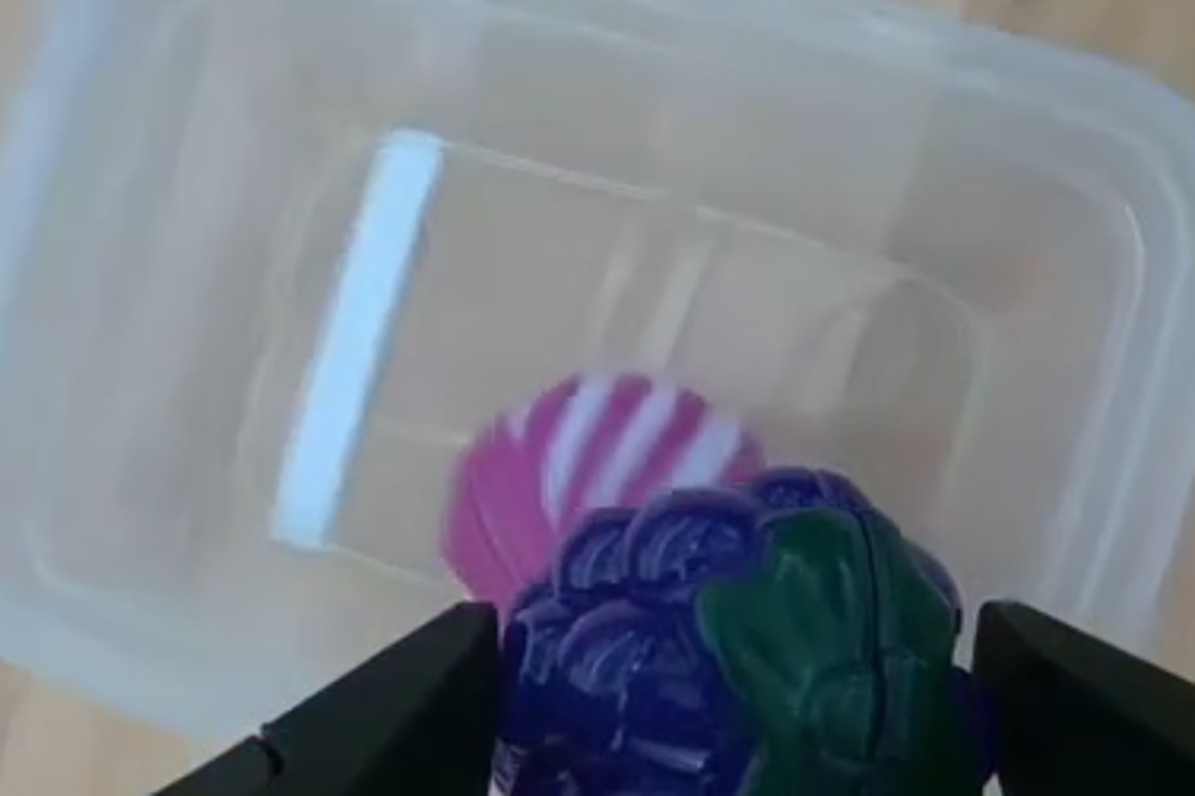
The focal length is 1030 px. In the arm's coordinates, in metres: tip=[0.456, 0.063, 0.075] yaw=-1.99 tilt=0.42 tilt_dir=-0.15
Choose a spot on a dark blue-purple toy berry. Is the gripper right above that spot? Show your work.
Dark blue-purple toy berry: at (727, 724)
Going straight down, the gripper lands at: (749, 657)
Error right in the picture ≈ -0.002 m
Error up in the picture ≈ -0.004 m
Picture right, in the arm's axes = (cos(yaw), sin(yaw)) = (cos(-1.99), sin(-1.99)) = (-0.407, -0.913)
Picture up, in the arm's axes = (-sin(yaw), cos(yaw)) = (0.913, -0.407)
Move = error right × picture right + error up × picture up = -0.002 × (-0.407, -0.913) + (-0.004) × (0.913, -0.407) = (-0.003, 0.003) m
Goal = tip + move = (0.456, 0.063) + (-0.003, 0.003) = (0.453, 0.066) m
Length of the move = √((-0.003)² + 0.003²) = 0.004 m
Lined up (within 0.02 m)? 0.004 < 0.02, so yes
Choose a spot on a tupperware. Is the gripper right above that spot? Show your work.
Tupperware: at (109, 248)
Going straight down, the gripper lands at: (749, 657)
Error right in the picture ≈ -0.129 m
Error up in the picture ≈ 0.072 m
Picture right, in the arm's axes = (cos(yaw), sin(yaw)) = (cos(-1.99), sin(-1.99)) = (-0.407, -0.913)
Picture up, in the arm's axes = (-sin(yaw), cos(yaw)) = (0.913, -0.407)
Move = error right × picture right + error up × picture up = -0.129 × (-0.407, -0.913) + 0.072 × (0.913, -0.407) = (0.118, 0.088) m
Goal = tip + move = (0.456, 0.063) + (0.118, 0.088) = (0.574, 0.151) m
Length of the move = √(0.118² + 0.088²) = 0.147 m
Lined up (within 0.02 m)? 0.147 ≥ 0.02, so no
